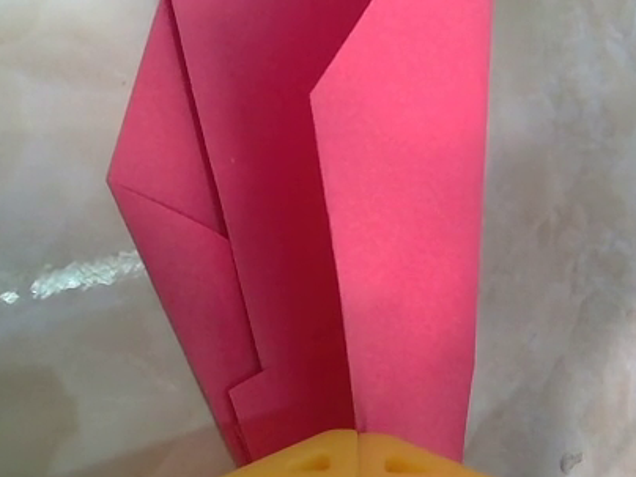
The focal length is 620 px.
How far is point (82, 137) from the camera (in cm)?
8.3
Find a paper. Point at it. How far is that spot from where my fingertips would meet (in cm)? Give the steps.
Where the fingertips would meet: at (358, 464), depth ≈ 9.4 cm
Paper: at (295, 177), depth ≈ 9.5 cm
Ahead = object depth − fingertip depth = 9.5 − 9.4 = 0.1 cm
Right of the fingertips ≈ -1.0 cm
Down from the fingertips ≈ -4.4 cm
Distance = √(ahead² + right² + down²) = √(0.1² + (-1.0)² + (-4.4)²) = 4.5 cm
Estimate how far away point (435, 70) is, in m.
0.097
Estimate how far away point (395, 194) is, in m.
0.095
